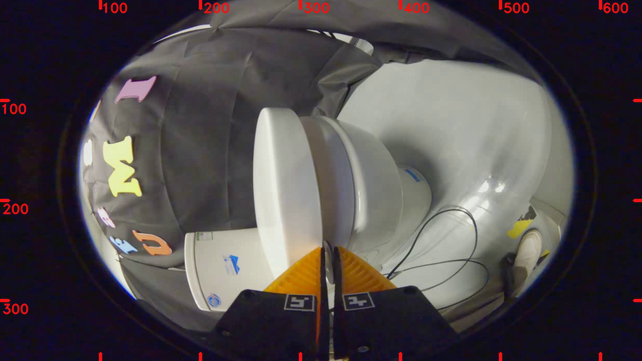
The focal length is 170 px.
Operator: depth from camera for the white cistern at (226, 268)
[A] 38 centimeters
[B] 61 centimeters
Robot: A
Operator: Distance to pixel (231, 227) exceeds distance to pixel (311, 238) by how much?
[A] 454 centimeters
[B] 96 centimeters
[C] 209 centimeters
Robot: B
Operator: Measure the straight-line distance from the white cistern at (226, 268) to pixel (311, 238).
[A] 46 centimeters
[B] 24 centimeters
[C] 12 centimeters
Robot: A
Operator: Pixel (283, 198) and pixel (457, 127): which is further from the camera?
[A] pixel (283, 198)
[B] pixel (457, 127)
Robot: B
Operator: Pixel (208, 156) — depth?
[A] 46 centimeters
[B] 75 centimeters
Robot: B
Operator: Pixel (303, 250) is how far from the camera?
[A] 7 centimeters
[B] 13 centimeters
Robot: B
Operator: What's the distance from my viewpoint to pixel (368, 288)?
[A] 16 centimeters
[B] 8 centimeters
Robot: B
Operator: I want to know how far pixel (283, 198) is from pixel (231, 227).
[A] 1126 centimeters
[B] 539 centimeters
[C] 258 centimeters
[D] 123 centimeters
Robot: D
